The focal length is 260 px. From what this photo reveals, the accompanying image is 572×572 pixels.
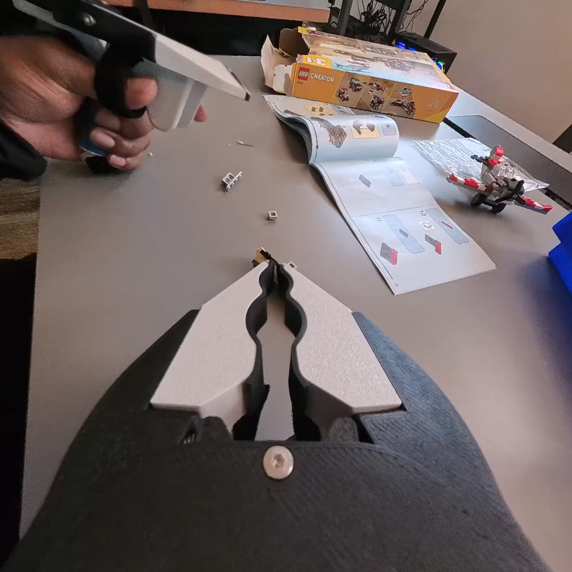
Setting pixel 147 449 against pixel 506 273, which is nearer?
pixel 147 449

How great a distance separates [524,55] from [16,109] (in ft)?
10.123

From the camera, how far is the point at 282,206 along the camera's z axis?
26.6cm

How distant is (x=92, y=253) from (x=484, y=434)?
1.015 feet

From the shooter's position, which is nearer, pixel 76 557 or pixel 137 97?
pixel 76 557

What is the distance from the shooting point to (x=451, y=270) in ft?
0.822

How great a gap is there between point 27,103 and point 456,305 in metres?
0.368

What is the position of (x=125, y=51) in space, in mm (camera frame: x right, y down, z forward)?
(-112, -163, 175)

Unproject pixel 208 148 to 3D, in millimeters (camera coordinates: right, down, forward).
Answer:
(-94, -164, 303)

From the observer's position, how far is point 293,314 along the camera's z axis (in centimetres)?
10.4

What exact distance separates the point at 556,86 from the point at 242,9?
7.750 ft

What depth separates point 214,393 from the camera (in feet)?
0.216

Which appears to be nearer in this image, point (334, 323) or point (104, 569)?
point (104, 569)

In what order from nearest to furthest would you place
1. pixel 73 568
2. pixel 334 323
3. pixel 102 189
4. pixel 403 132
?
pixel 73 568
pixel 334 323
pixel 102 189
pixel 403 132

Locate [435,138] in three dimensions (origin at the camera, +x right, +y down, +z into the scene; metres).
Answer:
(0.235, -0.233, 0.413)

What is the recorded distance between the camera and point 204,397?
0.214 feet

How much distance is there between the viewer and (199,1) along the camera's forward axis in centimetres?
71.9

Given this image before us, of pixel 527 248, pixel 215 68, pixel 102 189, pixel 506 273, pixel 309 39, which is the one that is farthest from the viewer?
pixel 309 39

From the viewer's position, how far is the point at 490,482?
2.10 inches

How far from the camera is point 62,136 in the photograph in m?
0.212

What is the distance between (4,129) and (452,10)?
3478mm

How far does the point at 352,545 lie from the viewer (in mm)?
41
